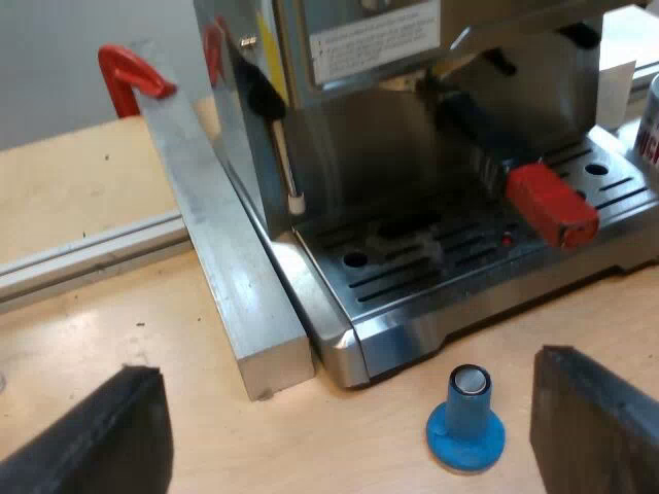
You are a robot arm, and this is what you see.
Prompt: how about the surface at (404, 234), is it farther than 100 centimetres from the camera
Response: No

Prompt: closest to cam between the drip tray @ (432, 309) and the surface at (511, 111)?
Response: drip tray @ (432, 309)

Prompt: please estimate depth for the surface at (118, 210)
[cm] Leave out the unit.
Response: 63.6

Prompt: Is the distance from the camera to the surface at (164, 305) greater than the distance to the surface at (236, 394)?
Response: Yes

Prompt: What's the straight distance from the drip tray @ (432, 309) over to the surface at (164, 305) (cm)? Leave out the unit.
Response: 23.8

